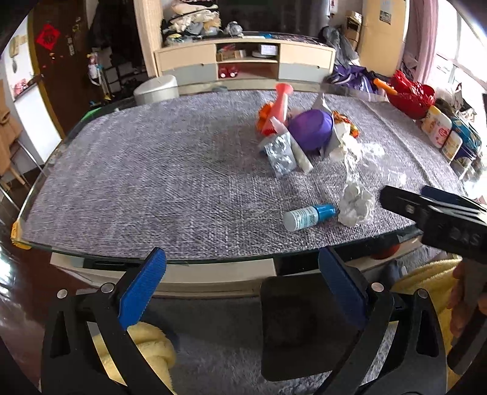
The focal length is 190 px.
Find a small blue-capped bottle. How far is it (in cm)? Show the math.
Pixel: (310, 216)
Edge pixels: (308, 206), (313, 226)
Size in pixels = sqrt((313 - 308)**2 + (226 - 206)**2) = 21 px
Real size ~ 2.0 cm
Distance from the camera = focal length * real size / size in pixels = 190 * 2.0 / 21 = 18.1 cm
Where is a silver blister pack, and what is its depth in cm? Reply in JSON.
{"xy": [280, 153], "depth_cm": 20.4}
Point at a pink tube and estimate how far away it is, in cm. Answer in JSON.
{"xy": [282, 105], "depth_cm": 24.8}
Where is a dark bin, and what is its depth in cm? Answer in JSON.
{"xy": [292, 328], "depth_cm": 23.9}
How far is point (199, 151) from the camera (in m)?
0.260
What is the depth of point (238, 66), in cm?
137.1
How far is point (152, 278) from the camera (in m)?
0.085
